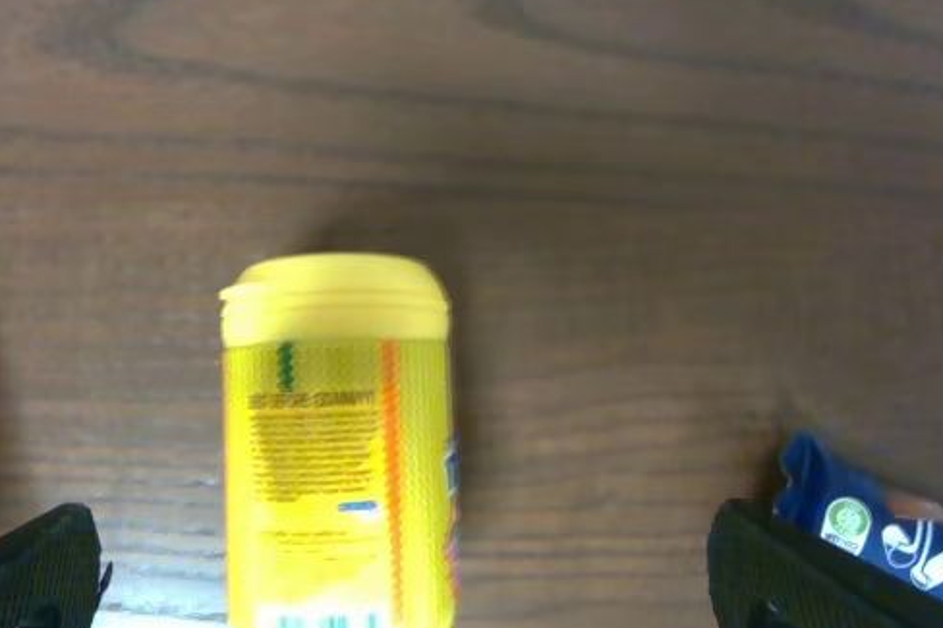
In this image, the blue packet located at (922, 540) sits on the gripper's right.
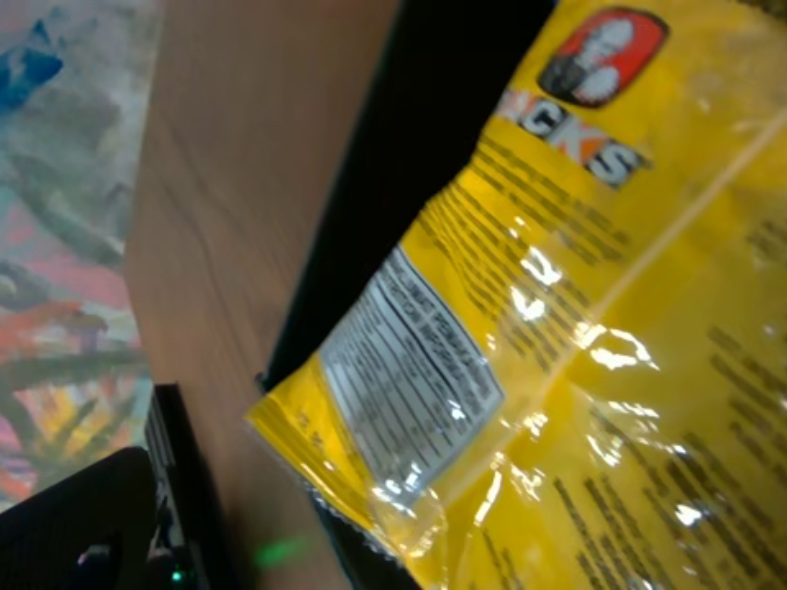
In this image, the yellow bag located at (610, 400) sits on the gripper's right.
